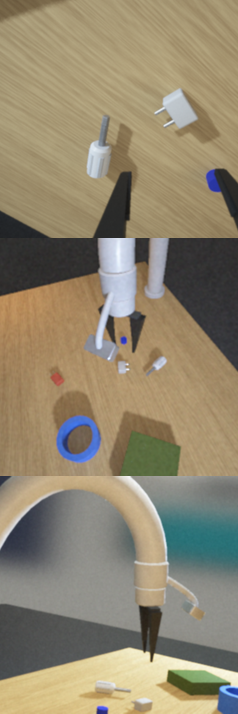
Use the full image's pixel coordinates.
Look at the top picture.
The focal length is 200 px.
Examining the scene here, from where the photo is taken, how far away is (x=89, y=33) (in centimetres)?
21.2

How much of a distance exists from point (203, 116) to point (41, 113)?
0.199 metres

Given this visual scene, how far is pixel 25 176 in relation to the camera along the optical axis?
323 mm

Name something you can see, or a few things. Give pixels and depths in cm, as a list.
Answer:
- screwdriver (99, 152): 24.2 cm
- cap (212, 181): 23.8 cm
- charger (179, 109): 20.4 cm

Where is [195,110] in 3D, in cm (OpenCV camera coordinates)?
(9.0, -1.1, 22.1)

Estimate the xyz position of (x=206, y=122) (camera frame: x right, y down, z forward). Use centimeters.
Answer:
(10.5, 0.4, 22.5)

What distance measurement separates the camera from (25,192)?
1.111ft

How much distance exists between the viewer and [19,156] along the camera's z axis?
0.307m

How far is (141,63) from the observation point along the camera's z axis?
0.698 ft

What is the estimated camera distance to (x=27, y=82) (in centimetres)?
25.2

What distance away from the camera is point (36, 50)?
233 mm

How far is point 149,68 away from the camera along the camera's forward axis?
213mm
